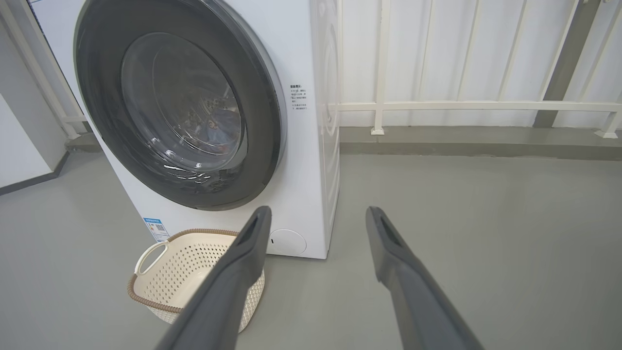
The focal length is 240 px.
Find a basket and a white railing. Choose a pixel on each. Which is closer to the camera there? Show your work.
Basket: pixel (163, 286), depth ≈ 58.2 cm
White railing: pixel (541, 105), depth ≈ 104.1 cm
Depths: 58.2 < 104.1
Closer to the camera: basket
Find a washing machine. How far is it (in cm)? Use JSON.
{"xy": [201, 77], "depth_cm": 49.1}
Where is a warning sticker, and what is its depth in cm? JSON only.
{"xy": [154, 224], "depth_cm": 71.4}
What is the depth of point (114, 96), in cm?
50.3
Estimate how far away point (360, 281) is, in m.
0.595
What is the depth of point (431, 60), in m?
1.061
